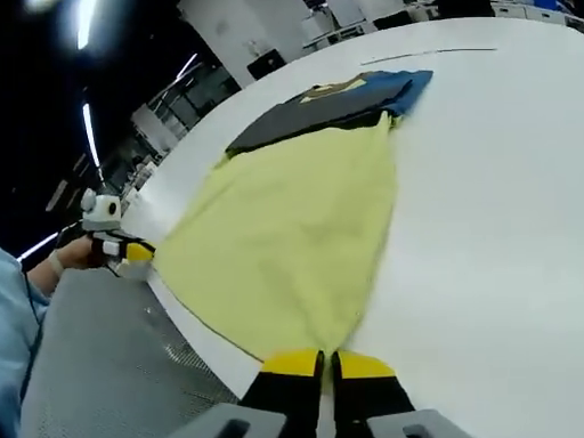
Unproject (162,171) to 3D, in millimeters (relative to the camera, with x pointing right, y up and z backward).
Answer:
(-654, 244, -1068)

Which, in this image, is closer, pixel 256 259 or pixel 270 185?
pixel 256 259

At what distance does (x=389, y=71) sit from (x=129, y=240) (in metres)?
0.527

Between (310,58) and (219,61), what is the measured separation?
2.615 meters

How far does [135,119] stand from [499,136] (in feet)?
19.931

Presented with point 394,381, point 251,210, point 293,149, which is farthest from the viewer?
point 293,149

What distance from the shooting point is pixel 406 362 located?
0.284 ft

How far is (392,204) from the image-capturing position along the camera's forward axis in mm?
152

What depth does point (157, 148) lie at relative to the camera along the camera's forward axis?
481.1cm

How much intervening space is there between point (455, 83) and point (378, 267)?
260 millimetres

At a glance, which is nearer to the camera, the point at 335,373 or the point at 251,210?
the point at 335,373

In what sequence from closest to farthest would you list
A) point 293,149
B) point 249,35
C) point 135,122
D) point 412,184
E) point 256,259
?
1. point 412,184
2. point 256,259
3. point 293,149
4. point 249,35
5. point 135,122

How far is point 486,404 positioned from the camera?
51 millimetres

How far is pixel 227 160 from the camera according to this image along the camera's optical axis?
423 millimetres

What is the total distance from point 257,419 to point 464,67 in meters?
0.415

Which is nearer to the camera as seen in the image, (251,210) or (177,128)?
(251,210)

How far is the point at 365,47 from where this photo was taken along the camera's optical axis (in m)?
0.588

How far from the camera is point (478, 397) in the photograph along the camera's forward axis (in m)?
0.055

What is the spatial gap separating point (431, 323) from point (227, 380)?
0.444 ft

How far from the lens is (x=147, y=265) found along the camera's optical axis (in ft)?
1.235

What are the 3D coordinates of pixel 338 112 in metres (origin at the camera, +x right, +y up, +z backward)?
(0.054, 0.134, -0.274)

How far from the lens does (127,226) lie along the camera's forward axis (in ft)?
2.784

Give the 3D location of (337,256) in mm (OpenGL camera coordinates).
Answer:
(28, -23, -148)
